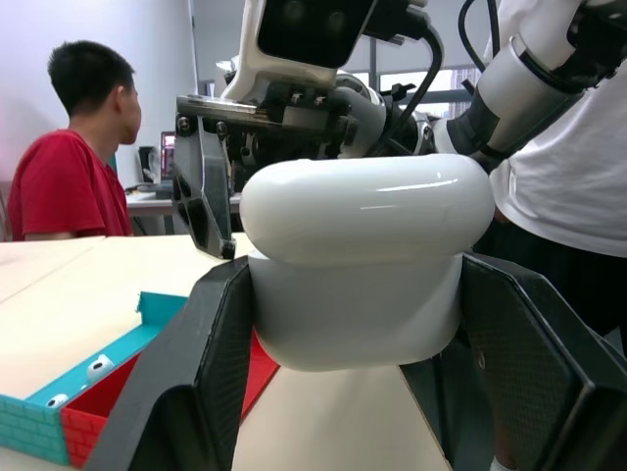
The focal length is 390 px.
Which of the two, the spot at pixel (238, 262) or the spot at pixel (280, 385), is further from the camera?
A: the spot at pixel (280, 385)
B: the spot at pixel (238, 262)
A
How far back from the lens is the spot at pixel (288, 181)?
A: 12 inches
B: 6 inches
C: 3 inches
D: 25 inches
C
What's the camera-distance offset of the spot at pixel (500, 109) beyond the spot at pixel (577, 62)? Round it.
2 inches
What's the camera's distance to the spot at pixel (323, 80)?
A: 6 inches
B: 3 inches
A
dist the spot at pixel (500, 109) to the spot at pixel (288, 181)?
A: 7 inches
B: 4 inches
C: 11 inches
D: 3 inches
C
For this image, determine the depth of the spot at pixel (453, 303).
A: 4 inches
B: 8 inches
A
